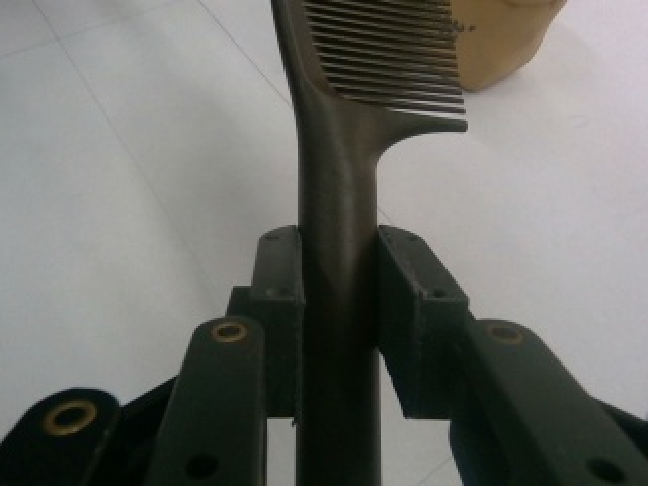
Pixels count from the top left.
depth reading for the point at (49, 152)	8.6 inches
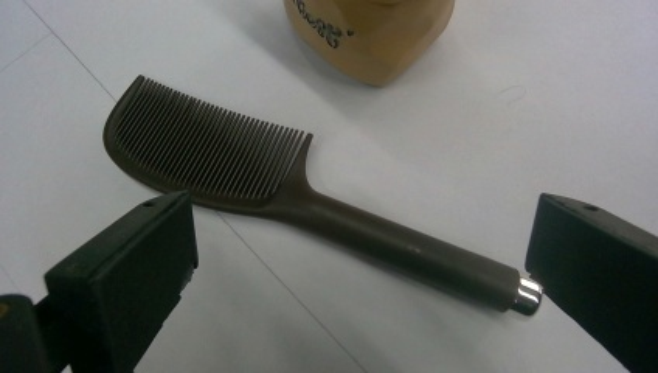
depth reading for the point at (641, 355)	2.6 inches
